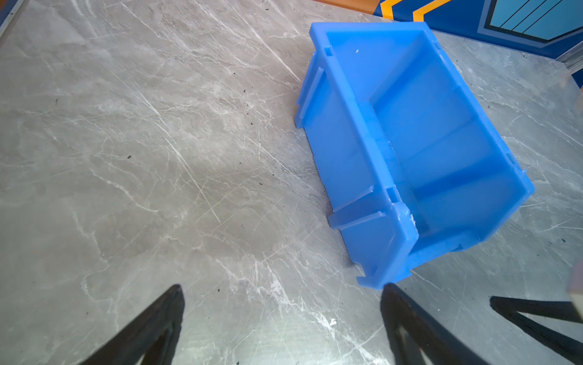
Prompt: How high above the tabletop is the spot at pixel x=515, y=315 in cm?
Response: About 6.2 centimetres

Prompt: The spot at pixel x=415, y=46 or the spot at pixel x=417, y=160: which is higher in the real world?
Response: The spot at pixel x=415, y=46

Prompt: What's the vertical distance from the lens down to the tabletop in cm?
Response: About 23.9 centimetres

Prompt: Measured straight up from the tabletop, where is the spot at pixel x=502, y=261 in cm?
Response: About 0.0 centimetres

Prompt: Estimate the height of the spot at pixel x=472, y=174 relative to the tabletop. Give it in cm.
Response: About 8.0 centimetres

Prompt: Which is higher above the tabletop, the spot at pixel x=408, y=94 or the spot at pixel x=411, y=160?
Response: The spot at pixel x=408, y=94

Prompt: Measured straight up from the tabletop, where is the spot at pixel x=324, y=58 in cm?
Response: About 11.0 centimetres

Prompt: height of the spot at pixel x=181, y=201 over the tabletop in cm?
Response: About 0.0 centimetres

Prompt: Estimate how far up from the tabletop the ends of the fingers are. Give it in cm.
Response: About 13.5 centimetres

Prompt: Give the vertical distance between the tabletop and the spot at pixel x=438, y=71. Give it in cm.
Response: About 10.3 centimetres

